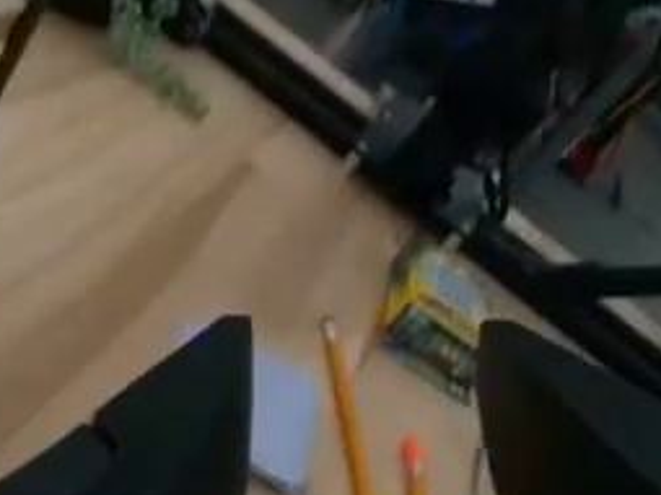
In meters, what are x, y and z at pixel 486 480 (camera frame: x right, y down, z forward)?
(0.087, 0.131, 0.480)

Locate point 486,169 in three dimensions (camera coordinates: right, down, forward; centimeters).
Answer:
(12.8, -6.5, 70.3)

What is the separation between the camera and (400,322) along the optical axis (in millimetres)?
530

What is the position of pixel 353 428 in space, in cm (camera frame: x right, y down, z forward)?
(1.1, 9.3, 43.7)

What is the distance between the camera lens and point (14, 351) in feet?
1.14

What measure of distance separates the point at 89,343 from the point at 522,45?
297 millimetres

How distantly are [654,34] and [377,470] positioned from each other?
288 millimetres

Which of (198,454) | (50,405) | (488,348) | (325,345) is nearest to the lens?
(198,454)

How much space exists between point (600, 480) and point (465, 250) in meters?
0.64

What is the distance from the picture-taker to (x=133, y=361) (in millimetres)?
384

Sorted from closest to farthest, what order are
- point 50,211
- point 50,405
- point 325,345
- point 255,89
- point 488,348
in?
point 488,348, point 50,405, point 50,211, point 325,345, point 255,89

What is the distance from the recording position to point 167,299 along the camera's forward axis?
0.43 meters

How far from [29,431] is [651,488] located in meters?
0.30

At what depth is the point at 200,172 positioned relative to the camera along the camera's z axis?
0.54m

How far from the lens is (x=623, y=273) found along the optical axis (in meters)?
0.69

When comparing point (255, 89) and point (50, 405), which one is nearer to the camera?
point (50, 405)

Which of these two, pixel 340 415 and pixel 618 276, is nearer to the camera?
pixel 340 415

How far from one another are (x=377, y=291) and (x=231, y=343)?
47.0 centimetres

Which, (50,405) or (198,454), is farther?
(50,405)

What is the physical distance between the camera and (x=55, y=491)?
0.06 meters

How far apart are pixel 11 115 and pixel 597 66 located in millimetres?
340

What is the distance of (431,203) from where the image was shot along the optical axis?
69.2 cm

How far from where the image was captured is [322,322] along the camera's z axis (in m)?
0.50
